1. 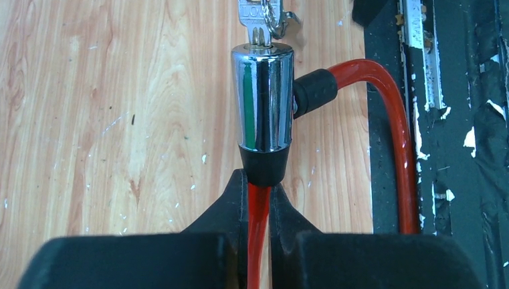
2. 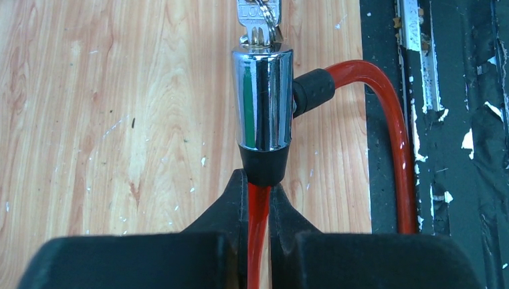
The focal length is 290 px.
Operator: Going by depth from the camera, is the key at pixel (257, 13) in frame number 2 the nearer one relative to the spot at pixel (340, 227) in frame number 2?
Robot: Yes.
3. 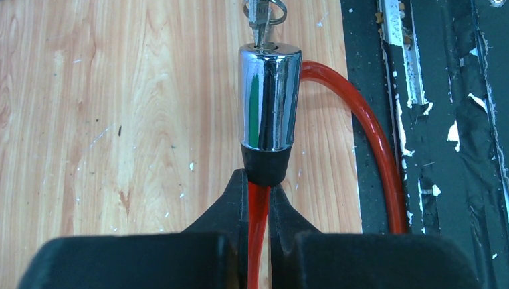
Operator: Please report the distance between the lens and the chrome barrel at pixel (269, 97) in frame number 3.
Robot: 11 centimetres from the camera.
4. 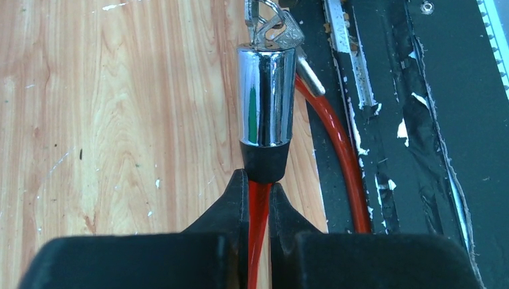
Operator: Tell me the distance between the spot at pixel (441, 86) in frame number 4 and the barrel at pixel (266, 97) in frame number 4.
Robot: About 18 centimetres.
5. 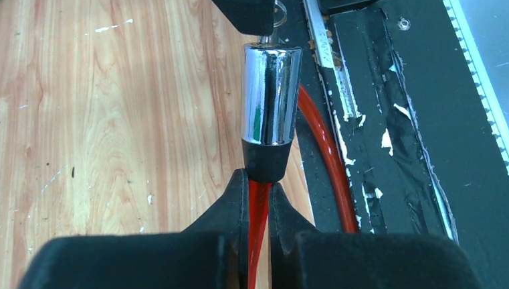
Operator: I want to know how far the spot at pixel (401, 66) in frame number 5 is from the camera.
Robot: The depth is 24 centimetres.
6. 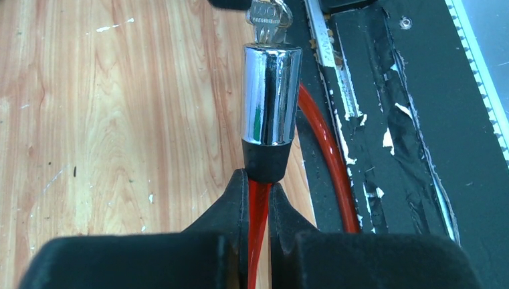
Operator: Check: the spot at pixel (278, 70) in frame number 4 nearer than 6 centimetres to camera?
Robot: No.
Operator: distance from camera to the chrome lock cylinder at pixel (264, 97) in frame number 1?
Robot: Looks like 11 centimetres.
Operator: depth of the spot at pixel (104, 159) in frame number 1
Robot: The camera is 28 centimetres from the spot at pixel (104, 159) in frame number 1.
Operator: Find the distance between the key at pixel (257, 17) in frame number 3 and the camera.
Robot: The depth is 11 centimetres.
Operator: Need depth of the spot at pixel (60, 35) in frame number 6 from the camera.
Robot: Looks like 32 centimetres.
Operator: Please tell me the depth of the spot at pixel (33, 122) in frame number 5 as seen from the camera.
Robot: About 30 centimetres.
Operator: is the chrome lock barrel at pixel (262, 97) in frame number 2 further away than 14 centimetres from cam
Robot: No.
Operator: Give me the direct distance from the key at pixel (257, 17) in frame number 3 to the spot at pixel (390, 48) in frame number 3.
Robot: About 16 centimetres.
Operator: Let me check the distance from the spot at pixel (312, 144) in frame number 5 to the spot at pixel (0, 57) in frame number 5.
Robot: Roughly 35 centimetres.
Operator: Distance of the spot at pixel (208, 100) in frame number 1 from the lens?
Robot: It's 26 centimetres away.
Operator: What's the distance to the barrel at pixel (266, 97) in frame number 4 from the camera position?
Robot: Approximately 11 centimetres.
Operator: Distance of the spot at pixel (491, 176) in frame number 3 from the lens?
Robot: Its depth is about 19 centimetres.
